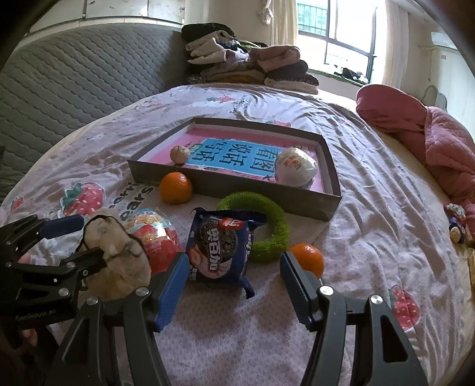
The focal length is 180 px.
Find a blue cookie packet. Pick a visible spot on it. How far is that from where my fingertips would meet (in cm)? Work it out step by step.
Where the fingertips would meet: pixel (237, 258), depth ≈ 12.9 cm
Blue cookie packet: pixel (221, 236), depth ≈ 14.2 cm
Ahead = object depth - fingertip depth = 14.2 - 12.9 = 1.3 cm
Right of the fingertips ≈ -1.2 cm
Down from the fingertips ≈ -1.4 cm
Straight-line distance = √(ahead² + right² + down²) = √(1.3² + (-1.2)² + (-1.4)²) = 2.3 cm
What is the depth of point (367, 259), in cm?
15.6
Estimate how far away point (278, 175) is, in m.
0.21
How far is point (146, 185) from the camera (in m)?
0.25
